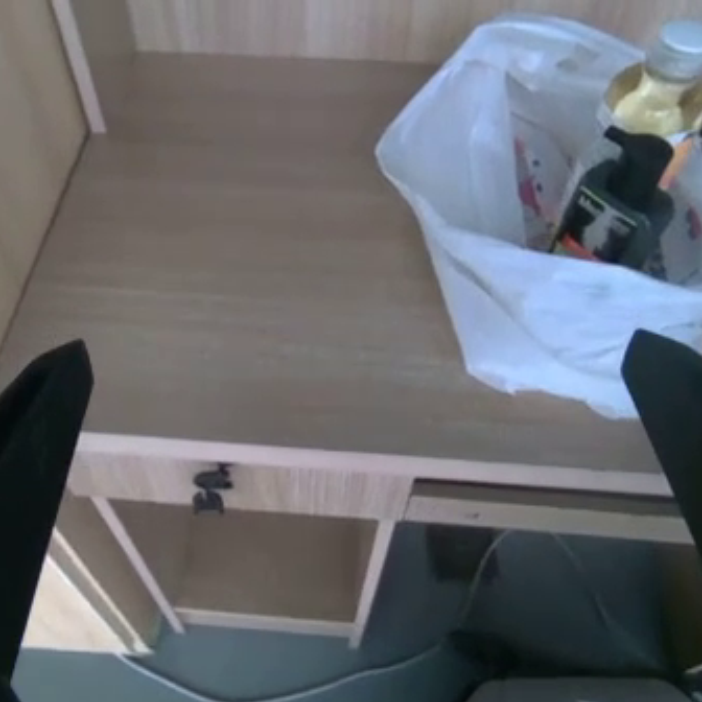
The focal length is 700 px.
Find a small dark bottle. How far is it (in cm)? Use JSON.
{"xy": [617, 216], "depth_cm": 46.4}
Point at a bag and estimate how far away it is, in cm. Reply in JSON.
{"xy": [487, 138], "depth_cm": 57.2}
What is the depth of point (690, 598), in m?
1.003
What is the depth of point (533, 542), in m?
1.141
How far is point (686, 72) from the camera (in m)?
0.434
